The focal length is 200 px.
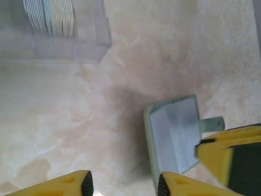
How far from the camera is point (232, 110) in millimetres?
392

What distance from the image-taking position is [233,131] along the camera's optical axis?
0.695 ft

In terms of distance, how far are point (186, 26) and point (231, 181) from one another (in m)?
0.236

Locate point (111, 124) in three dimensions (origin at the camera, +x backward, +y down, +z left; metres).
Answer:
(-0.206, 0.027, 0.020)

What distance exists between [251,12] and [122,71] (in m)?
0.464

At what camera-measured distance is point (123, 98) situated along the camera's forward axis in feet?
0.725

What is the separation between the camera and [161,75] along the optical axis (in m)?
0.266

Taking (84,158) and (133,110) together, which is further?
(133,110)

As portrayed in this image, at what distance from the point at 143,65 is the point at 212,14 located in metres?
0.218

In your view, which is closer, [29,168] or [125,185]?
[29,168]

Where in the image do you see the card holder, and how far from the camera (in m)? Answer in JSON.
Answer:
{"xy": [172, 135], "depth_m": 0.251}

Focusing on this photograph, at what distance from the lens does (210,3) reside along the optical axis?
373mm

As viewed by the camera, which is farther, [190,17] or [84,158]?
[190,17]

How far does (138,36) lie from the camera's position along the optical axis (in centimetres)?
24.4

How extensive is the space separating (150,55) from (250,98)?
1.083 ft

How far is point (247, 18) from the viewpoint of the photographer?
0.494 m

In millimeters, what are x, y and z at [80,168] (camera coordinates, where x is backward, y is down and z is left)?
(-179, 65, 46)

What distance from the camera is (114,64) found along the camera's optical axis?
8.55 inches
